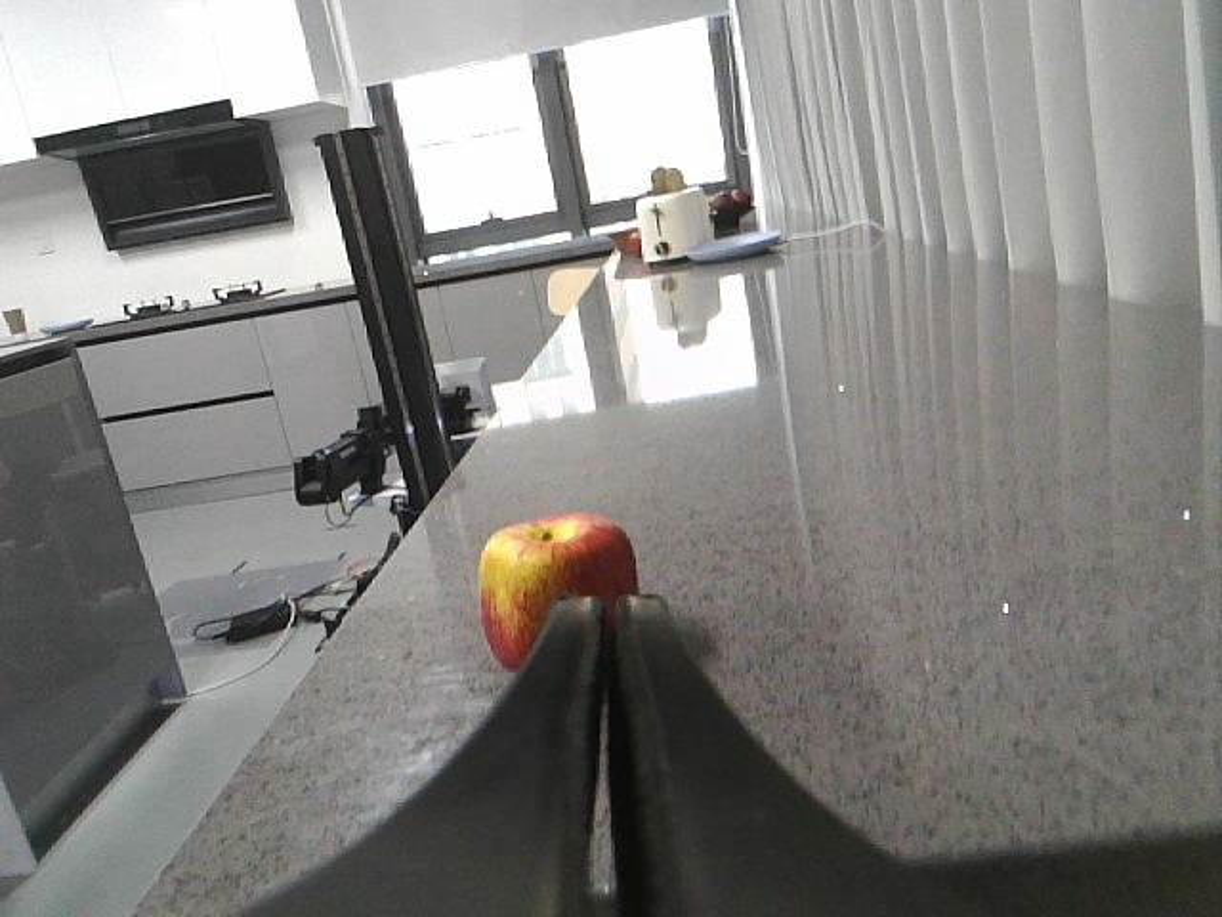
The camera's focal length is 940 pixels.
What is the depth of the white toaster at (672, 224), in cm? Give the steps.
True size ~ 17.3 cm
Edge pixels: (641, 231), (708, 218)
Size in pixels = sqrt((708 - 641)**2 + (231 - 218)**2) = 68 px
Depth = focal length * true size / size in pixels = 940 * 17.3 / 68 = 239.1 cm
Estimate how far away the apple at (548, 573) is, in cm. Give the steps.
True size ~ 7.3 cm
Edge pixels: (481, 616), (620, 528)
Size in pixels = sqrt((620 - 481)**2 + (616 - 528)**2) = 165 px
Depth = focal length * true size / size in pixels = 940 * 7.3 / 165 = 41.6 cm
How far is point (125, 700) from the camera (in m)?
2.242
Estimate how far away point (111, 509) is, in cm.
227.7
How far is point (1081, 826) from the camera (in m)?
0.281
